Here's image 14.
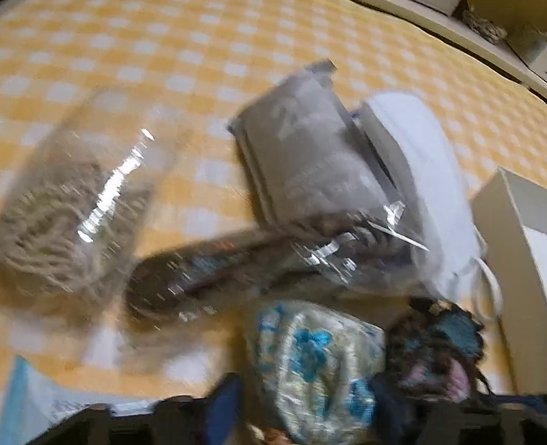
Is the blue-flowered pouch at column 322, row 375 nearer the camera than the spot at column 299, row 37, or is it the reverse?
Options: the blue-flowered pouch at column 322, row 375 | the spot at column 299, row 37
the blue-flowered pouch at column 322, row 375
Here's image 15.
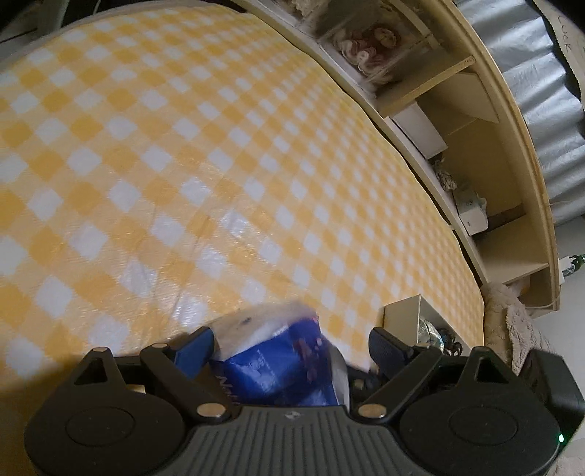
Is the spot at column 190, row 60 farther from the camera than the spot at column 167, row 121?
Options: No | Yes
Yes
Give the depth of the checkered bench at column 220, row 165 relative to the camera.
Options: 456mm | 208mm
208mm
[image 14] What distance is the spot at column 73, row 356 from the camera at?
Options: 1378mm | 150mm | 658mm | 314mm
150mm
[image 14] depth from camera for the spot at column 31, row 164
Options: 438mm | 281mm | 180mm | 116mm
180mm
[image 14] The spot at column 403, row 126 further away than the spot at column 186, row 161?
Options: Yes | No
No
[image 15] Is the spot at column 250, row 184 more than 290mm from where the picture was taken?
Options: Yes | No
No
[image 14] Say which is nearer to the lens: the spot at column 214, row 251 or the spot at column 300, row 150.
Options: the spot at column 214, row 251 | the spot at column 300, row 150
the spot at column 214, row 251
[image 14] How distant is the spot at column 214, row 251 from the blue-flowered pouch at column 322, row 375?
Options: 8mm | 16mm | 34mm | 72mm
72mm
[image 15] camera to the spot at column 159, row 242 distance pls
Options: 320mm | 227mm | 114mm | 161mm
161mm
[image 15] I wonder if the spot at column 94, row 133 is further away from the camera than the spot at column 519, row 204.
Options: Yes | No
No
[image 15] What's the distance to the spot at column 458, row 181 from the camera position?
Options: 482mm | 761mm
761mm
